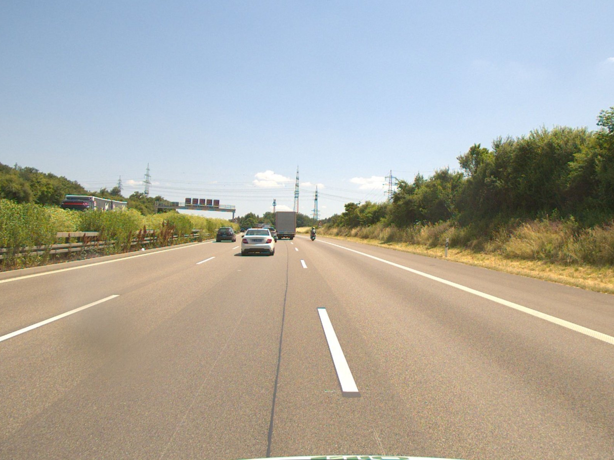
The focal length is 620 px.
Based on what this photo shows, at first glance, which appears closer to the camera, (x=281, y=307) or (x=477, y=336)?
(x=477, y=336)

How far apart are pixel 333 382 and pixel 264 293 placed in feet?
28.0

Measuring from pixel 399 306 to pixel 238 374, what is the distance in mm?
6433

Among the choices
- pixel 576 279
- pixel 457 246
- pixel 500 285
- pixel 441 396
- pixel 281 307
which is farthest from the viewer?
pixel 457 246

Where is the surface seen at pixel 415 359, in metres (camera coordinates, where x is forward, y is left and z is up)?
(7.32, -1.29, -1.47)

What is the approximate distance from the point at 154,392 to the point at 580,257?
22.2m

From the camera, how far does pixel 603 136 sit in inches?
1094

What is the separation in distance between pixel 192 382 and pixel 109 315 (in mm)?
5261

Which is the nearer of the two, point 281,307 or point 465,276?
point 281,307

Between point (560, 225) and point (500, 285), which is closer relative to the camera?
point (500, 285)

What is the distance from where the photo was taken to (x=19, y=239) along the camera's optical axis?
19.5m

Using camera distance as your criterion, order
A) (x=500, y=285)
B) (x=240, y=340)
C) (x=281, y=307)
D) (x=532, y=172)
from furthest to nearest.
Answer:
1. (x=532, y=172)
2. (x=500, y=285)
3. (x=281, y=307)
4. (x=240, y=340)

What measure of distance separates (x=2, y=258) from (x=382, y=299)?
39.6 feet

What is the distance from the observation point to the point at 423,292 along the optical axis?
15.2 m

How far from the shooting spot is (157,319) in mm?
10300

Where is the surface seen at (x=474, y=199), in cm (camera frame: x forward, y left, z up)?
(4784, -1304, 223)

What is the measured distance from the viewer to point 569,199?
33.4m

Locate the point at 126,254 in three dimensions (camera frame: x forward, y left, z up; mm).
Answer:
(31178, 9007, -1165)

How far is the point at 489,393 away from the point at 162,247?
3710 cm

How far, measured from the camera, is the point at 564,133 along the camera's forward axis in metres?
35.4

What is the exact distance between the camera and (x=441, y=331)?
947 cm

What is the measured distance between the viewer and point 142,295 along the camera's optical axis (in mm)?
14053

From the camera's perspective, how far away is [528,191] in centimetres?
3662
